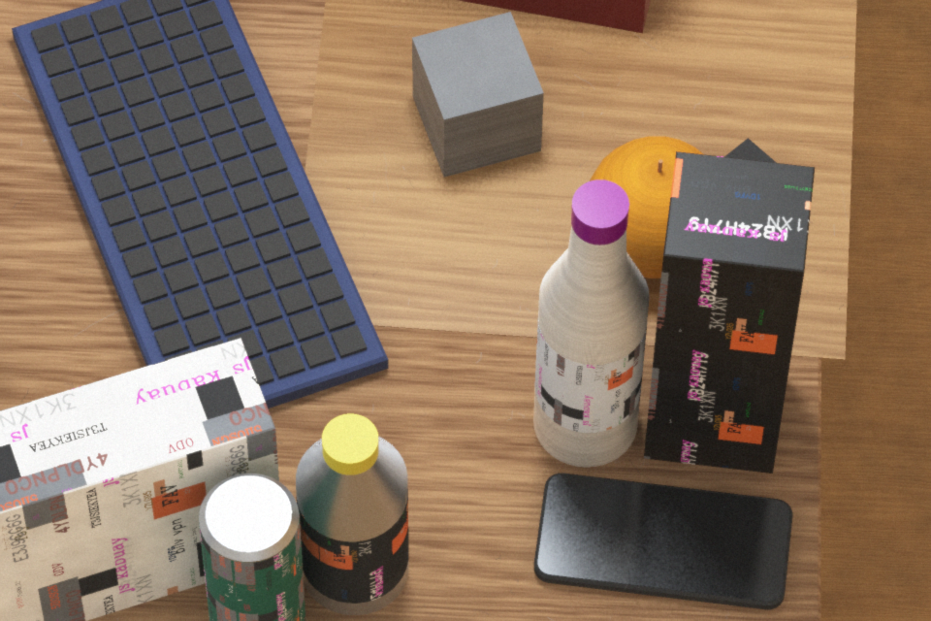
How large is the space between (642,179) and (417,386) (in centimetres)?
17.7

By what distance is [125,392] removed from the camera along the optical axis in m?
2.053

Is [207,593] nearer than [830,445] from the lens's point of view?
Yes

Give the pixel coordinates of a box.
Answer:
[727,310]

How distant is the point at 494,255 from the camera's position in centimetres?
227.6

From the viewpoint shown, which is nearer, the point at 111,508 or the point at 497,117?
the point at 111,508

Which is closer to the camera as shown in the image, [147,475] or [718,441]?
[147,475]

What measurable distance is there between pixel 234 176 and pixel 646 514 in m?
0.326

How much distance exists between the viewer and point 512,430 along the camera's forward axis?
2.215m

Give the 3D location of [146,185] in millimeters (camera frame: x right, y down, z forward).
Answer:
(-188, -74, 2282)

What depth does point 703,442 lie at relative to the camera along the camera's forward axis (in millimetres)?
2181

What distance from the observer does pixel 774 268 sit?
2015mm

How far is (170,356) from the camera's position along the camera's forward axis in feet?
7.292

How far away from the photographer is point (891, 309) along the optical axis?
329.9cm

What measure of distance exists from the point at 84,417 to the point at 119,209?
0.254m

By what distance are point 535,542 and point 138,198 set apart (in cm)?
32.0

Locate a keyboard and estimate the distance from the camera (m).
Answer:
(198, 191), 2.281 m

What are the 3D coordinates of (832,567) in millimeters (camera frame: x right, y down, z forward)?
(302, 211, 3170)

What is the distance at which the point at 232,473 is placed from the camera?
2067 millimetres
